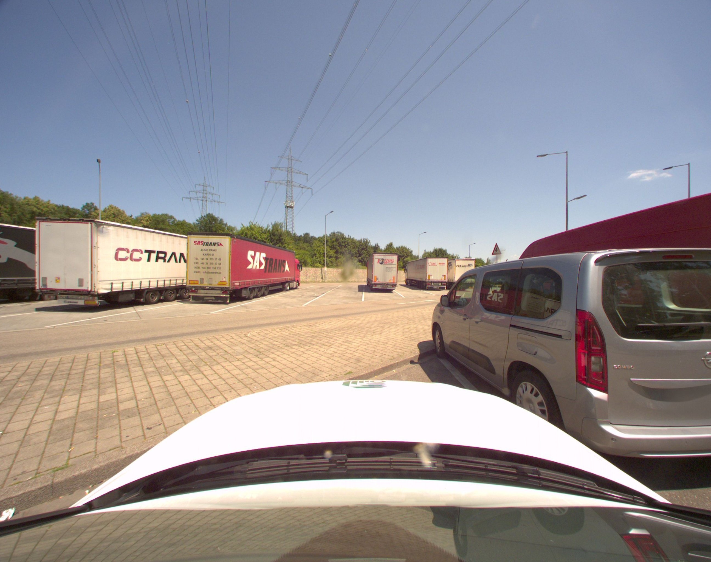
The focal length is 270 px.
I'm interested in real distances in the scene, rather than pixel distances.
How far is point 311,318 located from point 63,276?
1114 centimetres

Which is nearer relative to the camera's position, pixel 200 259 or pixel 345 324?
pixel 345 324

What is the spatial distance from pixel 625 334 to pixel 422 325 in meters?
6.15

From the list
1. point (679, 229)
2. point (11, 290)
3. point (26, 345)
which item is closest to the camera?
point (679, 229)

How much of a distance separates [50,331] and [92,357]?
5826mm

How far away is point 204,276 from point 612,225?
16814 mm

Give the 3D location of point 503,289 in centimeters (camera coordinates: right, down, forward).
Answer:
(167, 11, 312)

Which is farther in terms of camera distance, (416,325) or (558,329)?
(416,325)

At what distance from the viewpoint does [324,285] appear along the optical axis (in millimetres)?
38450

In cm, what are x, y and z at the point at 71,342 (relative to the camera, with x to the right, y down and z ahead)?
(-703, 150, 648)

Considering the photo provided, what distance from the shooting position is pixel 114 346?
597cm

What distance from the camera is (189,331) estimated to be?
7.65 meters

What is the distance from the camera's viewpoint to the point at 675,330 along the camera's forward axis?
1.98 m

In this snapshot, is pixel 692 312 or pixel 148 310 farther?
pixel 148 310

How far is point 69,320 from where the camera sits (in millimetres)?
10063

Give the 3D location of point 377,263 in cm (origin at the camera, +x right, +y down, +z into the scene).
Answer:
(175, -153, 2671)

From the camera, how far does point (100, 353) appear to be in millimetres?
4879

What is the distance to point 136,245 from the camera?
13.4 meters

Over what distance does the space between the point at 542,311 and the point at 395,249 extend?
69.3 meters

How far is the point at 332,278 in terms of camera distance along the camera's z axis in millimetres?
50129

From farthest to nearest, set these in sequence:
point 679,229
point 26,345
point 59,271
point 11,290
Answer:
point 11,290
point 59,271
point 26,345
point 679,229

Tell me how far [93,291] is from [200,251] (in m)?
4.80

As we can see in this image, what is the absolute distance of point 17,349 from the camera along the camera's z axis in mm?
5809
